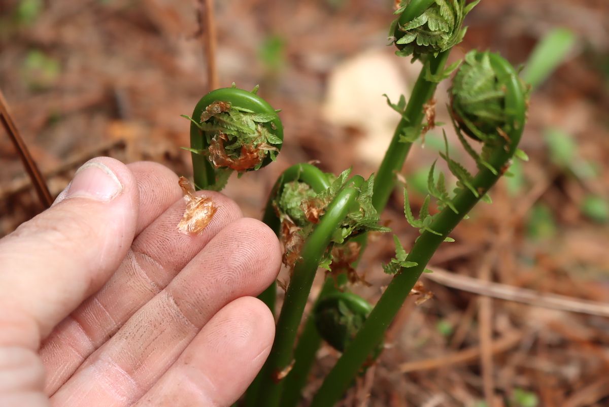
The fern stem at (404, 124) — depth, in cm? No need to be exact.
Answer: 19 cm
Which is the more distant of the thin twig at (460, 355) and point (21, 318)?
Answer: The thin twig at (460, 355)
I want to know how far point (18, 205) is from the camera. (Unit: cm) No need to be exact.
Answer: 25 cm
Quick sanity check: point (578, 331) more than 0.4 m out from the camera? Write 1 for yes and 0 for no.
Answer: 0
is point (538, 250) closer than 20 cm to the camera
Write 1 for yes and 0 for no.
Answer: 0
